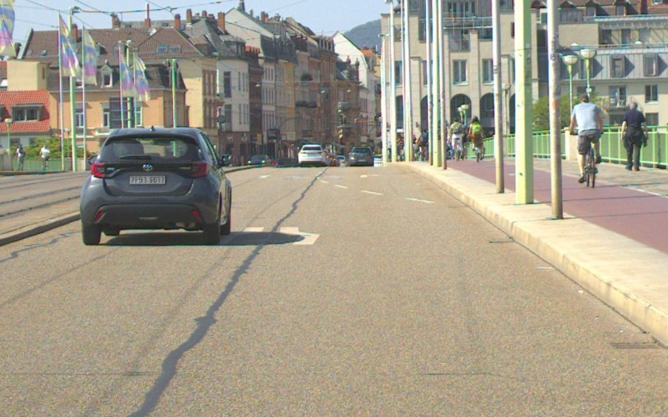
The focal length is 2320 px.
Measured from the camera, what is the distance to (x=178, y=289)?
1977 cm

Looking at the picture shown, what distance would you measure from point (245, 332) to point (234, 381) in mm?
2818

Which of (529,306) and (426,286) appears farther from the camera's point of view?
(426,286)

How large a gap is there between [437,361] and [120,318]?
367cm

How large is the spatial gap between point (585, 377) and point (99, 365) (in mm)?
2926

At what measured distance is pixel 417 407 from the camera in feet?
39.3

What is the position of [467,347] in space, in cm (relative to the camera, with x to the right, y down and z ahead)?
(86, 89, 1489)

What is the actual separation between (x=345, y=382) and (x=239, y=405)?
45.9 inches

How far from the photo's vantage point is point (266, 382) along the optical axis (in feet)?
42.7

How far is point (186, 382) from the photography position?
1308 centimetres

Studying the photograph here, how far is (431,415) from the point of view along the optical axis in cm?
1166

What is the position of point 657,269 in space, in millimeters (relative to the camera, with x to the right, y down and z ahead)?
(2650, 493, 18933)

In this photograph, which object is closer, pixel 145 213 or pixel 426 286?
pixel 426 286

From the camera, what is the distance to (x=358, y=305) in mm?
18180

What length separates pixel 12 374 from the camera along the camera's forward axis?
530 inches

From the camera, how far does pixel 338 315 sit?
56.0 ft

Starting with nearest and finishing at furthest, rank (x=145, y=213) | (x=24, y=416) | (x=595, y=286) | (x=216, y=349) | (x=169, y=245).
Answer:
(x=24, y=416) < (x=216, y=349) < (x=595, y=286) < (x=169, y=245) < (x=145, y=213)

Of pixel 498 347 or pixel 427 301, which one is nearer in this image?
pixel 498 347

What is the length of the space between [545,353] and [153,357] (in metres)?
2.45

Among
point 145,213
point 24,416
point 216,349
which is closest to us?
point 24,416

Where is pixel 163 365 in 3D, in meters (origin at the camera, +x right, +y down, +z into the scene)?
(-1.02, 0.94, 13.92)

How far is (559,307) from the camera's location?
18.0 meters

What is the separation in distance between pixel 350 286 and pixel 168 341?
4893 mm
